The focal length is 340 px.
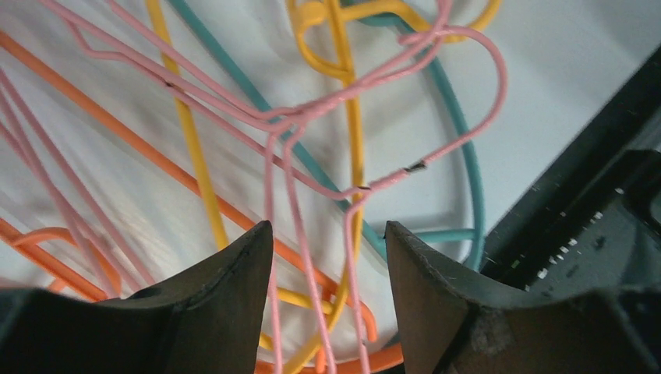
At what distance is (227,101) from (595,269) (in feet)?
0.82

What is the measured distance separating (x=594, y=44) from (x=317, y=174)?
178 mm

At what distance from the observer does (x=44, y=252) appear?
8.21 inches

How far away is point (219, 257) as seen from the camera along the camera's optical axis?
0.10 m

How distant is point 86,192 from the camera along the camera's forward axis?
205 millimetres

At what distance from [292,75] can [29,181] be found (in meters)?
0.17

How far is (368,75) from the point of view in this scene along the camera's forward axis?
18.5 centimetres

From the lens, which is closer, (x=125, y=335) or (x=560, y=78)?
(x=125, y=335)

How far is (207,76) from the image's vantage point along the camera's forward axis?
0.644ft

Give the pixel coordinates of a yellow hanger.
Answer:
(355, 118)

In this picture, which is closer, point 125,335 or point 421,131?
point 125,335

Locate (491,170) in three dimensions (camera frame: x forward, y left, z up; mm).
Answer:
(204, -97, 11)

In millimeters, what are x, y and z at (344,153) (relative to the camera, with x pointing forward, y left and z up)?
(202, -7, 21)

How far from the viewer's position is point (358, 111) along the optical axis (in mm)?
193

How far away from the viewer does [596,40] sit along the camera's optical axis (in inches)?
7.60

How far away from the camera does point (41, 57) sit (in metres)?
0.19

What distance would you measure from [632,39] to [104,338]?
275 millimetres
